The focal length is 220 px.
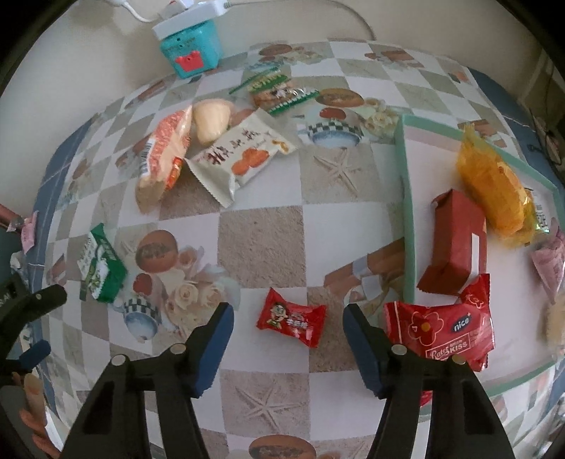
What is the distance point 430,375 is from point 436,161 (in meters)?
0.18

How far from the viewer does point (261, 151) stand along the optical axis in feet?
0.52

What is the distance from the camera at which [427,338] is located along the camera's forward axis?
8.6cm

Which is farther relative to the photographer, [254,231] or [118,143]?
[118,143]

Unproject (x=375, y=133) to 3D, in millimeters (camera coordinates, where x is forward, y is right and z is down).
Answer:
(173, 85, -110)

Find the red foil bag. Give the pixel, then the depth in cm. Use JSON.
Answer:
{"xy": [441, 325], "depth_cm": 8.4}

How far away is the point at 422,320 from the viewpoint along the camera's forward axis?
0.09 metres

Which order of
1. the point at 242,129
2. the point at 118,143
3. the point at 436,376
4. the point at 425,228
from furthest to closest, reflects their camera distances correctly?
1. the point at 118,143
2. the point at 242,129
3. the point at 425,228
4. the point at 436,376

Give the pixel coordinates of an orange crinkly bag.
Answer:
(494, 191)

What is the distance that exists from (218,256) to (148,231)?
3.29 inches

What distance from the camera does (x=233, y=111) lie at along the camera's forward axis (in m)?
0.20

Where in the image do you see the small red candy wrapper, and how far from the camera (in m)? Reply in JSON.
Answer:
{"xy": [291, 320], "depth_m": 0.130}

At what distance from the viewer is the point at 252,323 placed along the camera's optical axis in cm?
14.5

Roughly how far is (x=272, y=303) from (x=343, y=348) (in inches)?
2.30

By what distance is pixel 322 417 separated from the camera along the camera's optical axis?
0.12 m

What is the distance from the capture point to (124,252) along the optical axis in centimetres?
17.4

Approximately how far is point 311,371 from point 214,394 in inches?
3.06

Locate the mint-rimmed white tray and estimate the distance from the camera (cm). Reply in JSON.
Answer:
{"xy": [410, 212], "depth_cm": 12.8}

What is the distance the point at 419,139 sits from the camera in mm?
161

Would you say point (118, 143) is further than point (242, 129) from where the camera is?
Yes

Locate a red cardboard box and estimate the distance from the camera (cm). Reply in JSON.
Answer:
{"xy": [456, 244], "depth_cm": 11.3}

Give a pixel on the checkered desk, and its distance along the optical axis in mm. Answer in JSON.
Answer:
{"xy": [261, 244], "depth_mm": 159}

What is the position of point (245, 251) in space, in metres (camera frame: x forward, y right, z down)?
(0.159, -0.031, 0.002)
